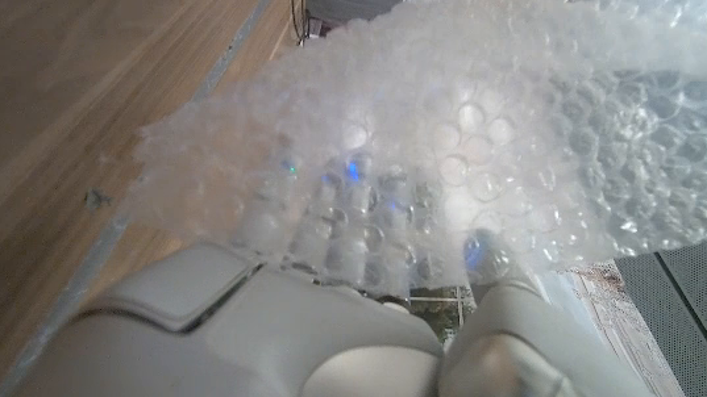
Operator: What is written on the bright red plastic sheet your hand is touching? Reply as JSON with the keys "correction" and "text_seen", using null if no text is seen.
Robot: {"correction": "The plastic sheet is clear and whitish, not bright red.", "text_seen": null}
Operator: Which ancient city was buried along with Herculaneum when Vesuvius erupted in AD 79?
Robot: Pompeii
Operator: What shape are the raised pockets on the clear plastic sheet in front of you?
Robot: They are round bubbles.
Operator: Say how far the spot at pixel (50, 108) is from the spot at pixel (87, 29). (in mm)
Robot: Best guess: 49 millimeters.
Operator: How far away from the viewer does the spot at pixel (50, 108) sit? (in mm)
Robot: I'd say 161 millimeters.
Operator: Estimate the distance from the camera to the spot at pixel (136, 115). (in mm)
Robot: Somewhere near 227 millimeters.
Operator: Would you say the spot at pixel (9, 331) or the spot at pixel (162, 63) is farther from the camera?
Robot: That would be the spot at pixel (162, 63).
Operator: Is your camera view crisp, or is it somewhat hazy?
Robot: The view is somewhat hazy and soft, with bright glare in places.
